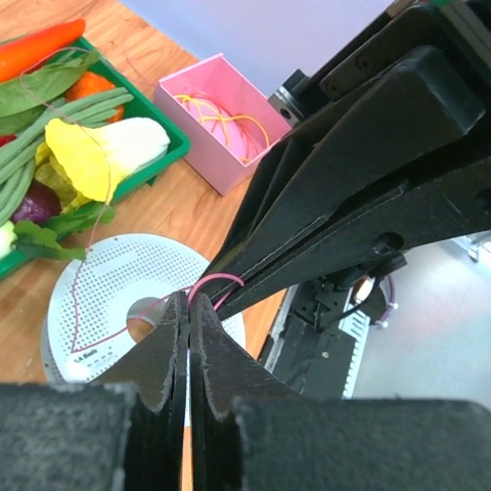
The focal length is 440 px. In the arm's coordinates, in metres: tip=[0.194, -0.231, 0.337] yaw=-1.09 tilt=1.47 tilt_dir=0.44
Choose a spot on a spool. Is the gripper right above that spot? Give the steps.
Spool: pixel (141, 266)
Going straight down, the gripper lands at: (68, 446)
Gap right in the image ≈ 0.042 m
Gap up in the image ≈ 0.165 m
Image right, in the arm's axes = (cos(yaw), sin(yaw)) = (cos(-1.09), sin(-1.09)) = (0.462, -0.887)
Image up, in the arm's axes = (-sin(yaw), cos(yaw)) = (0.887, 0.462)
Move = gap right · image right + gap up · image up = 0.042 · (0.462, -0.887) + 0.165 · (0.887, 0.462) = (0.166, 0.039) m
Goal = tip + move = (0.194, -0.231) + (0.166, 0.039) = (0.360, -0.192) m
Length of the move = √(0.166² + 0.039²) = 0.171 m
Lined up (within 0.02 m)? 0.171 ≥ 0.02, so no
